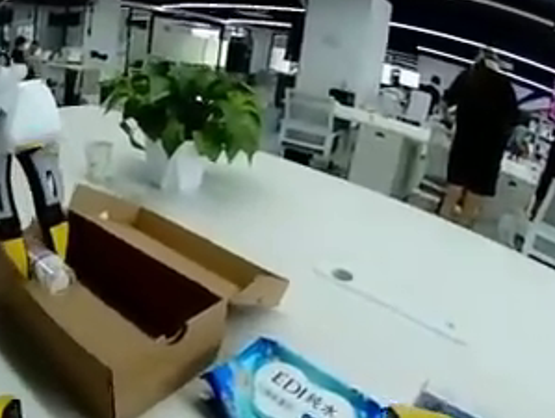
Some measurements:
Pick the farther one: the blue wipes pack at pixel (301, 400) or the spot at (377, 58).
The spot at (377, 58).
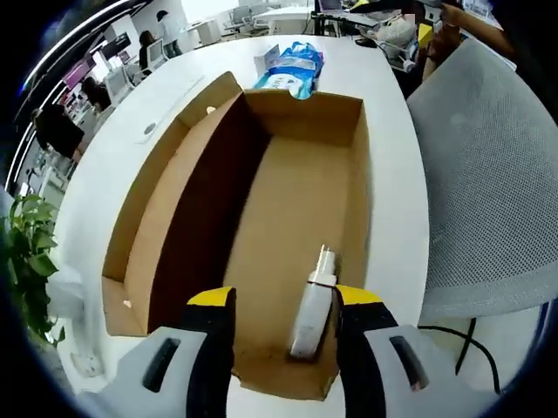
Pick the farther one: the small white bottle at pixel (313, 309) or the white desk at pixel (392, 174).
The white desk.
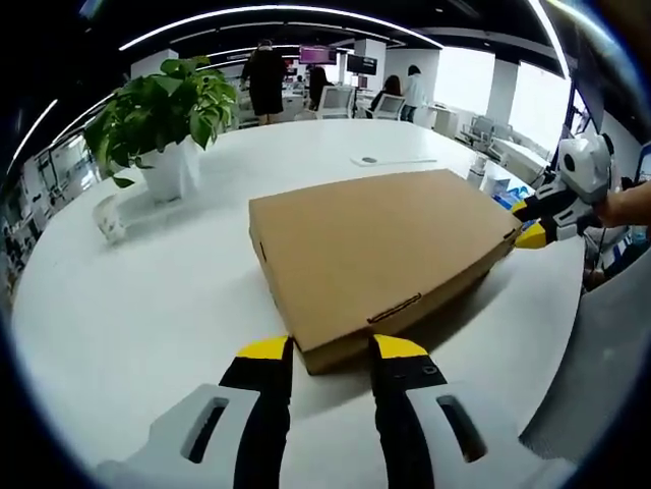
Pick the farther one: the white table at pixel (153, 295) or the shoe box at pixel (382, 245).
The white table.
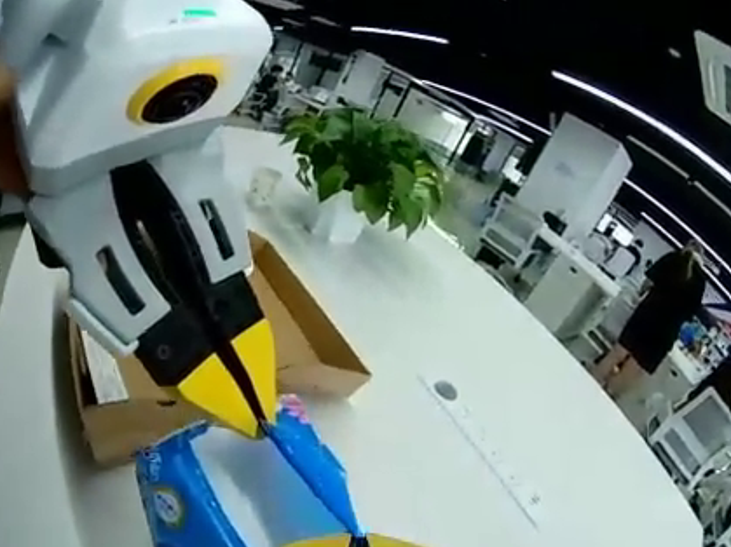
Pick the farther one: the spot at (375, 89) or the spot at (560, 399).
The spot at (375, 89).
